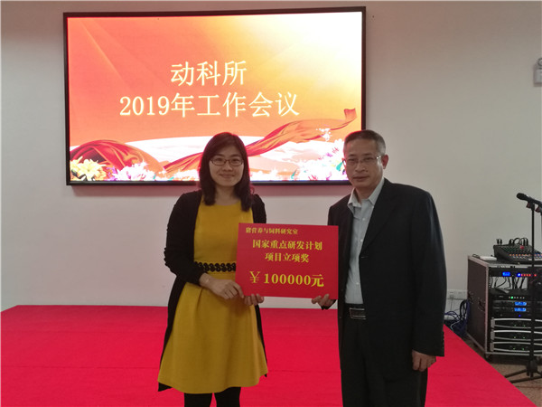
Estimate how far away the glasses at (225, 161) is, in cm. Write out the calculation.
Opposite edges: (210, 161), (243, 162)
Actual size ≈ 13.8 cm
Apparent size = √((243 − 210)² + (162 − 161)²) = 33 px
Focal length ≈ 420 px
Depth = focal length × actual size / apparent size = 420 × 13.8 / 33 = 175.6 cm
